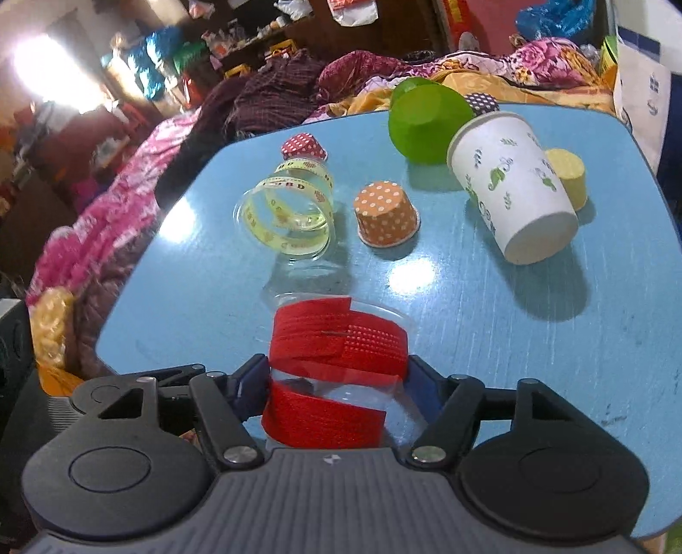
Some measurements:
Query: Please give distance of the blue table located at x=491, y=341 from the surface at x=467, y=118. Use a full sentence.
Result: A straight line from the blue table located at x=491, y=341 to the surface at x=467, y=118 would be 17.0 centimetres long.
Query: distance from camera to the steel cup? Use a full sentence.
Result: I can't find the steel cup in this picture.
